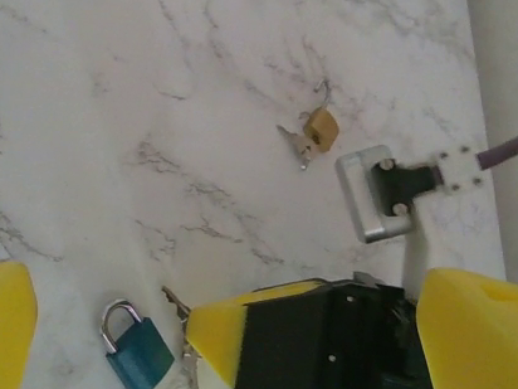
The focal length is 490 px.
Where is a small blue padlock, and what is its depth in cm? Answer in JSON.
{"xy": [141, 358], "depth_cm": 21.3}
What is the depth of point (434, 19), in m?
0.592
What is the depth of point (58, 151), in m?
0.215
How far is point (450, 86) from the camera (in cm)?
58.9
